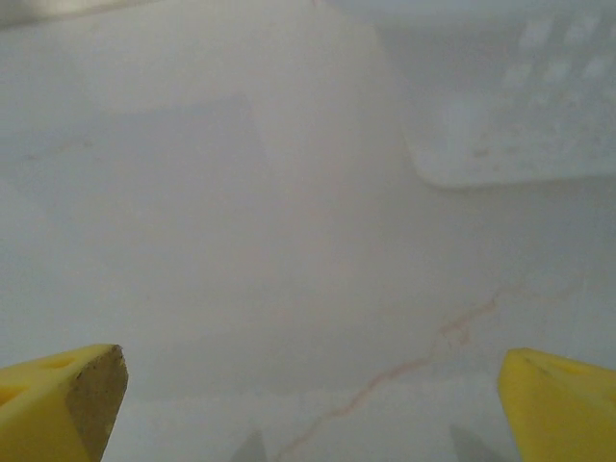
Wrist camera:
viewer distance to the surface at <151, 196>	211 millimeters.
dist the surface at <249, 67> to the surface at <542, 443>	269 millimeters.
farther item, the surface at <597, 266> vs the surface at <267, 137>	The surface at <267, 137>.
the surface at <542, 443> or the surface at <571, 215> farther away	The surface at <571, 215>.
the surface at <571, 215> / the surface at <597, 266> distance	25 millimeters.
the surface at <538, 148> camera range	145 millimeters.
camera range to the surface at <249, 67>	273 millimeters.
